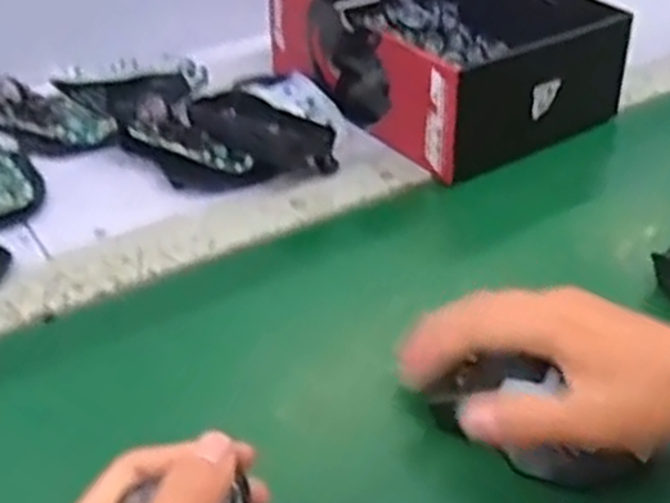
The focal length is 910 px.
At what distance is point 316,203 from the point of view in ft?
2.050

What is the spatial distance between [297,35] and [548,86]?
22.2cm

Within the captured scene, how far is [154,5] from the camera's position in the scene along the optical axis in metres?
1.061

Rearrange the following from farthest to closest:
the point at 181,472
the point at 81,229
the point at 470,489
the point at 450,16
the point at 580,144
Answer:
the point at 450,16 > the point at 580,144 > the point at 81,229 > the point at 470,489 > the point at 181,472

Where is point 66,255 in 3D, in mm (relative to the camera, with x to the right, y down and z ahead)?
(-162, 2, 576)

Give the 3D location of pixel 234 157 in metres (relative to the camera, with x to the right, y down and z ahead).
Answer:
(-0.070, -0.067, 0.647)

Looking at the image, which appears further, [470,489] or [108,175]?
[108,175]

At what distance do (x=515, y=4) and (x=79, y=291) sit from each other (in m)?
0.437

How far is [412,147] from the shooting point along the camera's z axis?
0.657 m

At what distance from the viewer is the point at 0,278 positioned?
566 millimetres

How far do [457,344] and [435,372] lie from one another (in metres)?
0.019

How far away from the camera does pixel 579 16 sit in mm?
705

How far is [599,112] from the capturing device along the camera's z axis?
0.701 meters

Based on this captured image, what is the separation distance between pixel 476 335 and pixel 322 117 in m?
0.313

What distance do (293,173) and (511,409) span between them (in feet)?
0.961

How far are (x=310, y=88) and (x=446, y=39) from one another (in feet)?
0.560

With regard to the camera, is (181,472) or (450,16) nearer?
(181,472)

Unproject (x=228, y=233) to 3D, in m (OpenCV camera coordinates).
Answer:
(-0.067, -0.012, 0.592)

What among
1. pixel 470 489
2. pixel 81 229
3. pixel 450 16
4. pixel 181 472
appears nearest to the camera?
pixel 181 472

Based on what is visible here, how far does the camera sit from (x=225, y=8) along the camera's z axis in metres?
1.103

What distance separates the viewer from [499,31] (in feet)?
2.547

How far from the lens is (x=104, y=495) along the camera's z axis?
1.133 ft

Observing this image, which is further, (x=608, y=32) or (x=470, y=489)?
(x=608, y=32)
